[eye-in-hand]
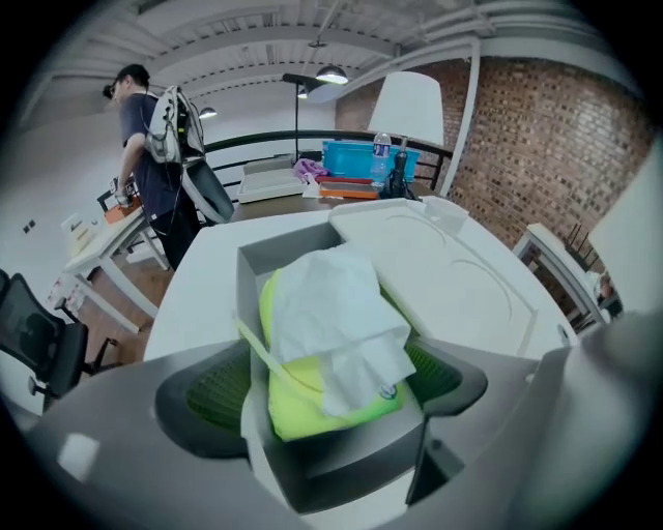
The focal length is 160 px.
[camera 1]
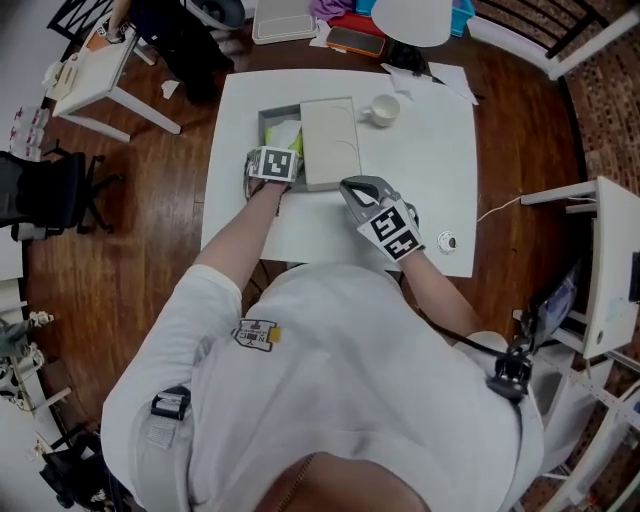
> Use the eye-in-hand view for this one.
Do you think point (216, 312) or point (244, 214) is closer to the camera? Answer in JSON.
{"result": "point (216, 312)"}
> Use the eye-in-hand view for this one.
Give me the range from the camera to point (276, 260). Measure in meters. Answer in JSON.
{"result_m": 0.206}
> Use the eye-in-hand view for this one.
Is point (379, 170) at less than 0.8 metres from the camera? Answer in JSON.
{"result": true}
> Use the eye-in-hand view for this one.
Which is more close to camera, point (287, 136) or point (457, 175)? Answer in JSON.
{"result": "point (287, 136)"}
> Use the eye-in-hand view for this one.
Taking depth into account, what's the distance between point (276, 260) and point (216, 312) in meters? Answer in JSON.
{"result_m": 0.109}
